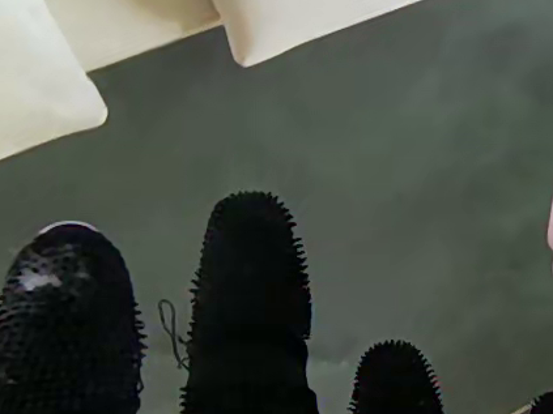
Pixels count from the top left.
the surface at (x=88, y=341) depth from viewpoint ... 4 in
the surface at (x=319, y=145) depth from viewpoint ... 27 in
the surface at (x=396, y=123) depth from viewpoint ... 28 in
